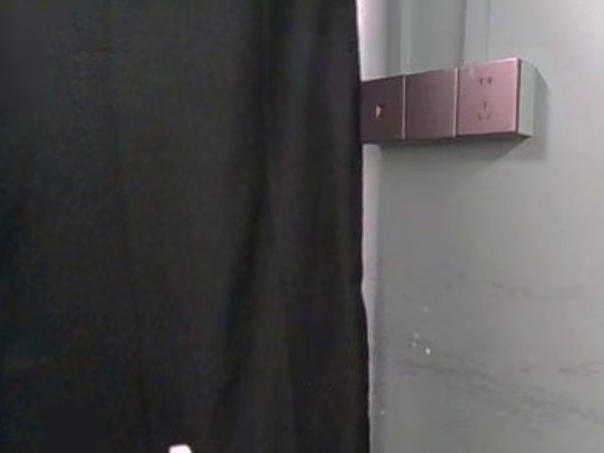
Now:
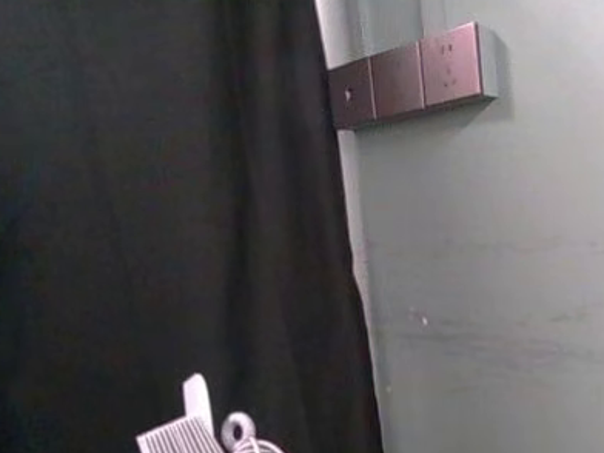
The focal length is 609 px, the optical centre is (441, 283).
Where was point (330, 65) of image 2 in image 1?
[364, 78]
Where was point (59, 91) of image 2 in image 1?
[84, 76]
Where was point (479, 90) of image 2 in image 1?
[514, 127]
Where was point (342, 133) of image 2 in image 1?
[368, 147]
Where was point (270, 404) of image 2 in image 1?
[260, 415]
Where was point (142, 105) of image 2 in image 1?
[167, 99]
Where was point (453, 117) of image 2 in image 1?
[483, 149]
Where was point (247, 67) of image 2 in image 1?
[279, 69]
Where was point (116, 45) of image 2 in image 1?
[148, 35]
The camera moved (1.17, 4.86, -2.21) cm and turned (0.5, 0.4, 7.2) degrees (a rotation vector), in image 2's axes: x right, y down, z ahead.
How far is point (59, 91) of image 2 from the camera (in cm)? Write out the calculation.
Match in image 1: (84, 76)
Lens distortion: small
Corrected for the turn = (84, 76) rotated by (-0.5, -0.4, -7.2) degrees = (56, 128)
Shift in y = 128 - 91 = 37 px
Pixels from centre = 128 - 283 = -155 px
Depth = (focal length × move down - pixels from centre × move ahead) / shift = (609 × 4.86 - (-155) × (-2.21)) / 37 = (2959.74 - 342.55) / 37 = 2617.19 / 37 = 70.7 cm
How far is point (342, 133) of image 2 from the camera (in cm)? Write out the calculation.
Match in image 1: (368, 147)
Lens distortion: small
Corrected for the turn = (368, 147) rotated by (-0.5, -0.4, -7.2) degrees = (348, 163)
Shift in y = 163 - 133 = 30 px
Pixels from centre = 163 - 283 = -120 px
Depth = (focal length × move down - pixels from centre × move ahead) / shift = (609 × 4.86 - (-120) × (-2.21)) / 30 = (2959.74 - 265.2) / 30 = 2694.54 / 30 = 89.8 cm
